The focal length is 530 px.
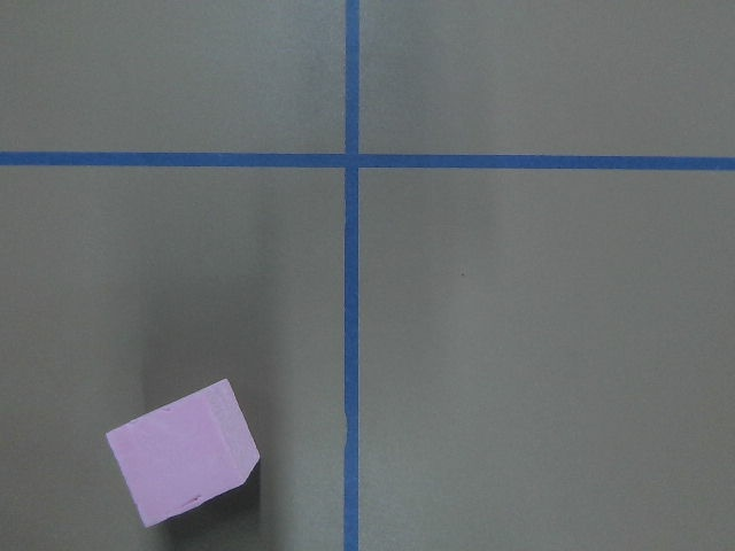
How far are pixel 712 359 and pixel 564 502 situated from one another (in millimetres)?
152

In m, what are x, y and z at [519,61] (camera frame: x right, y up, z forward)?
(0.114, 0.160, 0.399)

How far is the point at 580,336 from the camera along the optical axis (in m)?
0.388

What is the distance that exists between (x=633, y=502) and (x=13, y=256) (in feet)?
1.570

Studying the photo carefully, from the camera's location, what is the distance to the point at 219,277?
38.1 cm

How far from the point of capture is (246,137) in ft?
1.272

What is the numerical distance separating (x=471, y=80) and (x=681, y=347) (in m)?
0.252

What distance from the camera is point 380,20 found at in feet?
1.302

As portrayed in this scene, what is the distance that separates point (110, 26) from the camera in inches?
15.32

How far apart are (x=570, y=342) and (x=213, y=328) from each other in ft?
0.849

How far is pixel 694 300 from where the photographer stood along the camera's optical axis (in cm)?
39.3

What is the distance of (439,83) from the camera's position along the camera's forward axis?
0.396 meters

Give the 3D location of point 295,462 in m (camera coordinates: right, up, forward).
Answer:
(-0.051, -0.133, 0.374)

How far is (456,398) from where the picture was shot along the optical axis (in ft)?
1.252

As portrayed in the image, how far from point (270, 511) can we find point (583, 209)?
0.315 m

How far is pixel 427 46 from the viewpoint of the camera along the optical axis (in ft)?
1.302

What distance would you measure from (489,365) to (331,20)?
0.923ft

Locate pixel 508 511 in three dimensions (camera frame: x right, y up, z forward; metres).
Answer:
(0.100, -0.170, 0.378)
